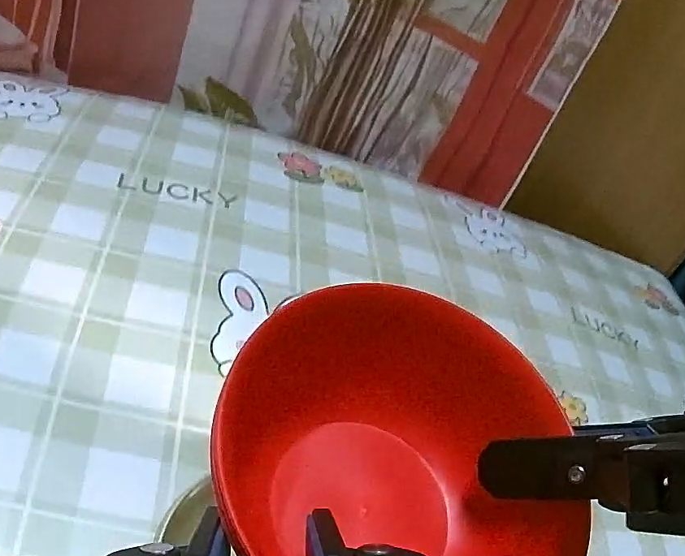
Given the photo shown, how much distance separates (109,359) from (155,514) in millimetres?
93

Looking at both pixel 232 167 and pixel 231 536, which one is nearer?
pixel 231 536

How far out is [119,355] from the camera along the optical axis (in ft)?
0.987

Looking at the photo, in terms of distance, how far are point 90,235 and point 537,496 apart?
0.316 m

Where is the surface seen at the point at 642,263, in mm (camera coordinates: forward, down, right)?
(754, -32, 418)

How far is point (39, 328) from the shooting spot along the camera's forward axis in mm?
290

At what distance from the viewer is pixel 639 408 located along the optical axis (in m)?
0.475

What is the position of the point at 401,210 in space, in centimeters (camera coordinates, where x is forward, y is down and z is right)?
(55.8, -6.4, 5.6)

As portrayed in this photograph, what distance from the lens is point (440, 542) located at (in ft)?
0.557

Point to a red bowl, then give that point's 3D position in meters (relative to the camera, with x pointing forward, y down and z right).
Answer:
(382, 428), at (0.181, 0.046, 0.013)

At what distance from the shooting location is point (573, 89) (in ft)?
1.995

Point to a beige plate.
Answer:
(188, 519)

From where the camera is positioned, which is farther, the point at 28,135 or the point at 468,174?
the point at 468,174

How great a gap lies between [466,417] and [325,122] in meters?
0.503

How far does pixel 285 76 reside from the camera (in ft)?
1.944

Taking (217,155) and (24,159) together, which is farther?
(217,155)

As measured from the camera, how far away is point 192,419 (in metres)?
0.291

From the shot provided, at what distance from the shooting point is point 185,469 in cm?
26.6

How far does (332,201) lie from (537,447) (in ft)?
1.261
